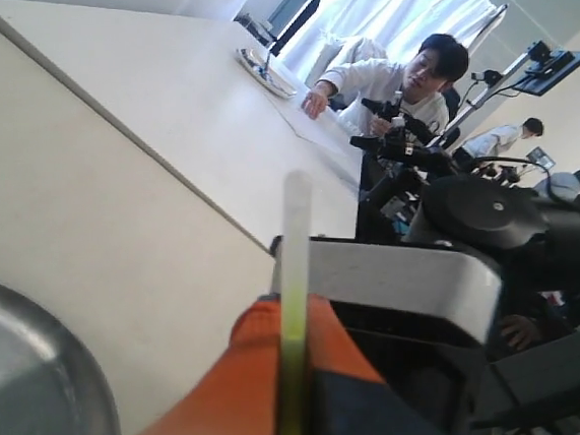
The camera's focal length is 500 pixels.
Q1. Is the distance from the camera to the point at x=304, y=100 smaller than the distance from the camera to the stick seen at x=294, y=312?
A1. Nope.

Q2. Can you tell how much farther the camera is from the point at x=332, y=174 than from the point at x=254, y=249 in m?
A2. 0.62

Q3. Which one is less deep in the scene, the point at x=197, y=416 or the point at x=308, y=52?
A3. point at x=197, y=416

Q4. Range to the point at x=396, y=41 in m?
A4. 3.50

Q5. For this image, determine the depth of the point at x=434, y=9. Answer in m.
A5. 3.46

